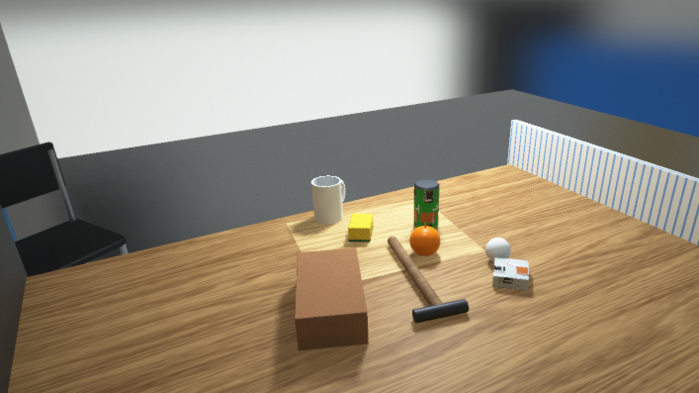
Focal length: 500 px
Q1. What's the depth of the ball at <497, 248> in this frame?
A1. about 1126 millimetres

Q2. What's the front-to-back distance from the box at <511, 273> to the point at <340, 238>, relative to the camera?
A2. about 245 millimetres

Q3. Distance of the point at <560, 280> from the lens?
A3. about 1075 millimetres

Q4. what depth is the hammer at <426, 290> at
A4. about 1027 millimetres

